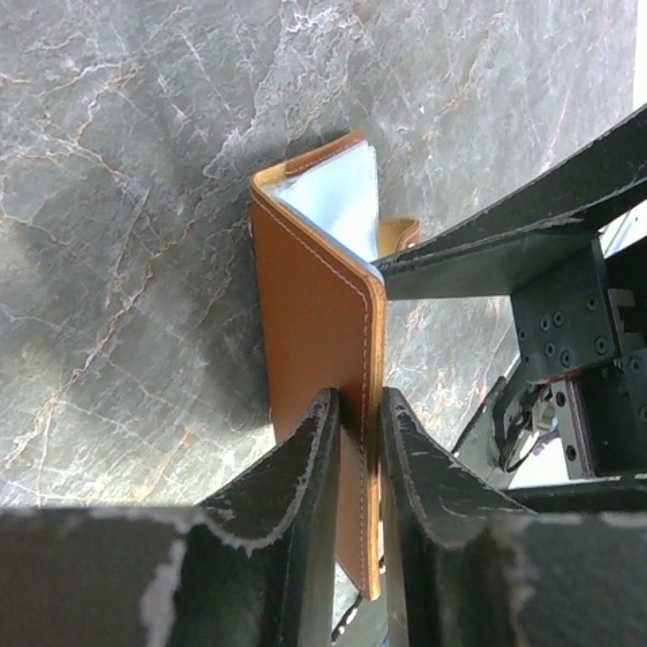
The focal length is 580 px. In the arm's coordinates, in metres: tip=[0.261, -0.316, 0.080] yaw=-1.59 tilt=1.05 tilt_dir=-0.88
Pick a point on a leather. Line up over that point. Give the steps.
Leather: pixel (320, 289)
Where the gripper would land: (184, 346)
Offset right in the image ~ -0.003 m
Offset up in the image ~ 0.027 m
Image right, in the arm's axes = (cos(yaw), sin(yaw)) = (cos(-1.59), sin(-1.59)) = (-0.019, -1.000)
Image up, in the arm's axes = (-sin(yaw), cos(yaw)) = (1.000, -0.019)
Move = offset right * image right + offset up * image up = -0.003 * (-0.019, -1.000) + 0.027 * (1.000, -0.019) = (0.027, 0.002) m
New position = tip + move = (0.261, -0.316) + (0.027, 0.002) = (0.288, -0.314) m
Length of the move = sqrt(0.027**2 + 0.002**2) = 0.027 m
Lined up before the move (within 0.02 m)? 0.027 >= 0.02, so no
